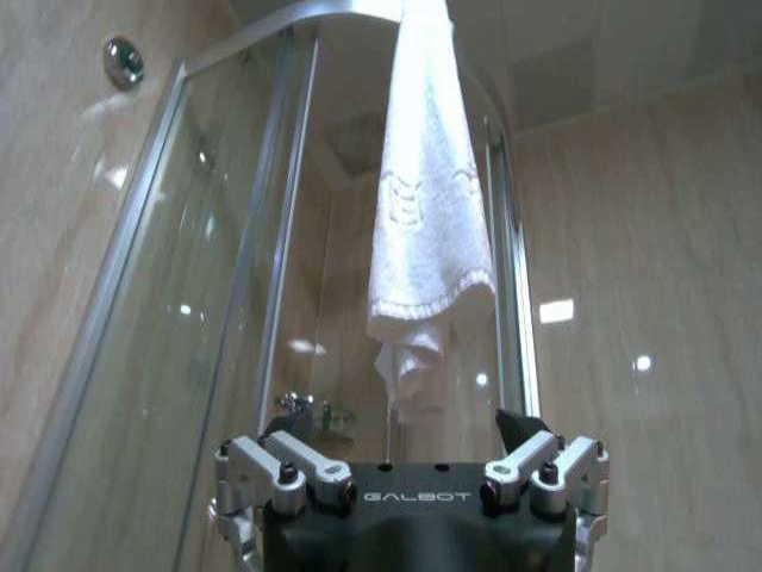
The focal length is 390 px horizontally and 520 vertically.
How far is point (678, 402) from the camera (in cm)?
107.2
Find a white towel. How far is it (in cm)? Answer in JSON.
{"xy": [432, 286], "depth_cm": 58.8}
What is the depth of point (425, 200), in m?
0.661
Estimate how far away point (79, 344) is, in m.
0.789
